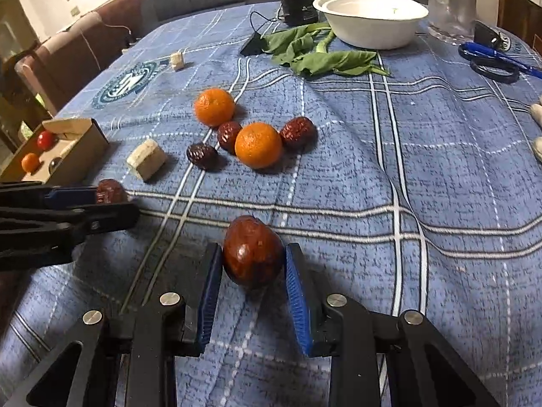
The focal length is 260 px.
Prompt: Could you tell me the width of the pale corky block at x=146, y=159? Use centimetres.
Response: 3.0 centimetres

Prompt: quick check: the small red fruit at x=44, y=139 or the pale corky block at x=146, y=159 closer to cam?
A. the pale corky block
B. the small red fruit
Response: A

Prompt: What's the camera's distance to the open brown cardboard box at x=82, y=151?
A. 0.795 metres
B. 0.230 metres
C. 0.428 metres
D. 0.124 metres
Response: B

